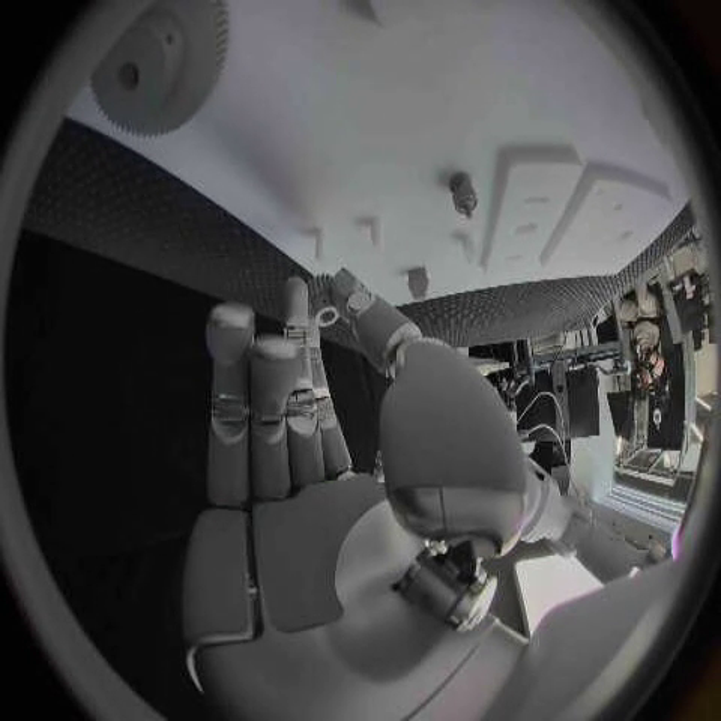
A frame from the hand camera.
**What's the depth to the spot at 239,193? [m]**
In this image, the depth of the spot at 239,193 is roughly 0.094 meters.

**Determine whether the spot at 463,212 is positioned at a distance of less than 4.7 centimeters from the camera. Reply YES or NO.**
NO

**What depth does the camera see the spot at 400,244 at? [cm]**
The spot at 400,244 has a depth from the camera of 15.3 centimeters.

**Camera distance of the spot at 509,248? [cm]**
The depth of the spot at 509,248 is 13.8 centimeters.

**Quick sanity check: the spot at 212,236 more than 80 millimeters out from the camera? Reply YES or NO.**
YES

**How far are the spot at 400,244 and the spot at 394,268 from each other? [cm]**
The vector from the spot at 400,244 to the spot at 394,268 has a length of 3.4 centimeters.

